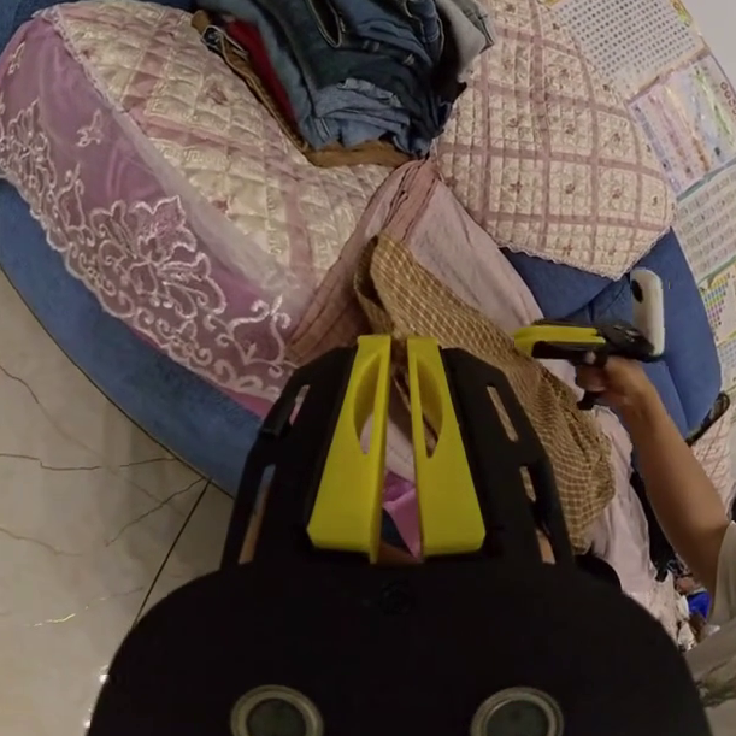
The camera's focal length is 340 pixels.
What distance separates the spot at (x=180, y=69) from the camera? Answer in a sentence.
Along the camera's viewing axis, the spot at (x=180, y=69) is 376 mm out.
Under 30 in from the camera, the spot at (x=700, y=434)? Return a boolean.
False
